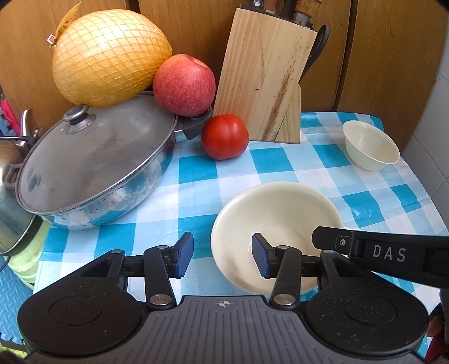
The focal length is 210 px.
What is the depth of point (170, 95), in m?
0.225
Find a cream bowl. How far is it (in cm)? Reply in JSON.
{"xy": [286, 211], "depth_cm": 17.9}
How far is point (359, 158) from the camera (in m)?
0.282
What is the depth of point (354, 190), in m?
0.274
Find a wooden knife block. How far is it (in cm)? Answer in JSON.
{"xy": [268, 49], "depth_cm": 23.1}
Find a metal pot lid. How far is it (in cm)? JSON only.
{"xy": [78, 161], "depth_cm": 19.3}
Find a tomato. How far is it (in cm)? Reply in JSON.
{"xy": [225, 137], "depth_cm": 28.2}
